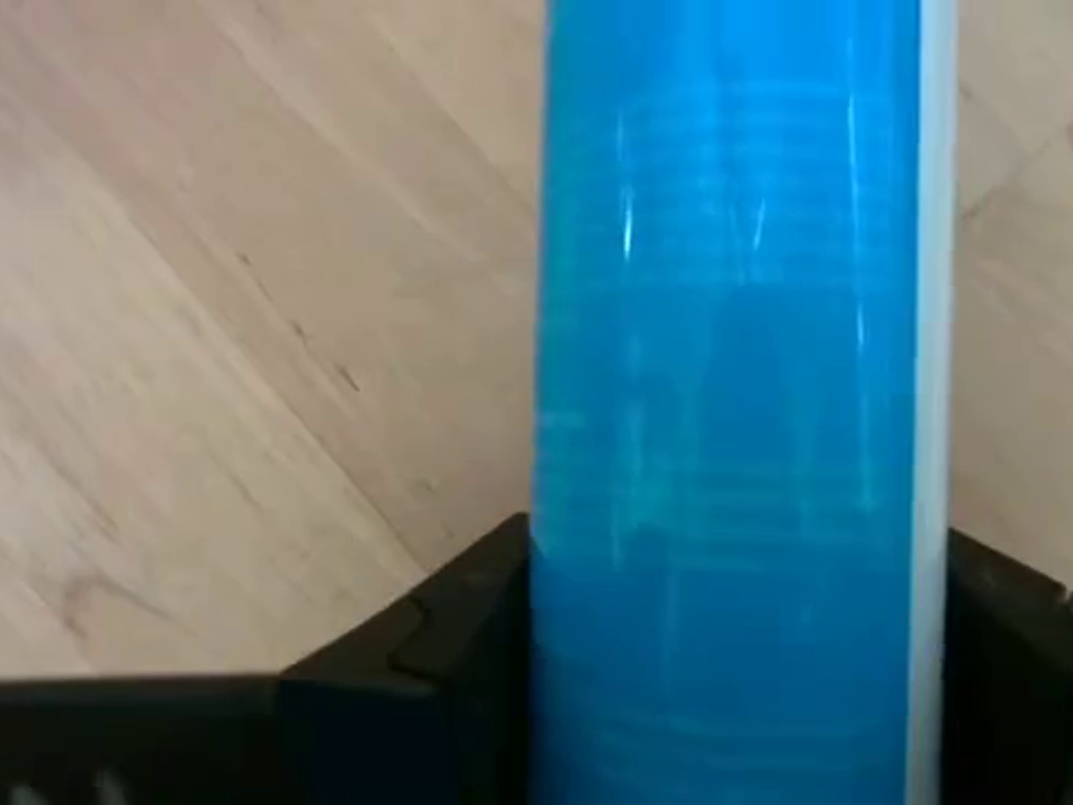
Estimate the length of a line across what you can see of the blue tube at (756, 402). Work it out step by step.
Actual span ≈ 4.3 cm
Endpoints: (538, 397), (949, 407)
Span in the image = √((949 - 538)² + (407 - 397)²) = 411 px
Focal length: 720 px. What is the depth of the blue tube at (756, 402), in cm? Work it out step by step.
Depth = focal length · actual span / span in the image = 720 · 4.3 / 411 = 7.5 cm
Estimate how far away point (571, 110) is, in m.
0.076
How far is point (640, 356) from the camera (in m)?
0.071
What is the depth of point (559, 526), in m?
0.076
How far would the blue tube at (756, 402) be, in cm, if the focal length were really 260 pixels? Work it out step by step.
Depth = focal length · actual span / span in the image = 260 · 4.3 / 411 = 2.7 cm
